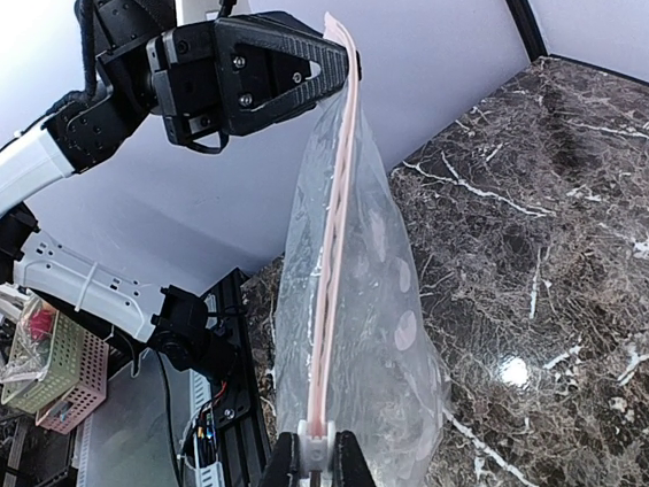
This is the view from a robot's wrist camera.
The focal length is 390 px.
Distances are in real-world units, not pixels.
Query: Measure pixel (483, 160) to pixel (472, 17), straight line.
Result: About 285 mm.
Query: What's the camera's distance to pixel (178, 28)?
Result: About 169 mm.
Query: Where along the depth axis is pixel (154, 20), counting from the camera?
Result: About 222 mm.
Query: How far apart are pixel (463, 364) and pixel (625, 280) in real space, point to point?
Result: About 182 mm.
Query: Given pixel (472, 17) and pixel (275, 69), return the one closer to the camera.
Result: Pixel (275, 69).
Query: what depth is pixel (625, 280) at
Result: About 299 mm.
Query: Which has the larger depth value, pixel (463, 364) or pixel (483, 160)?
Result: Pixel (483, 160).
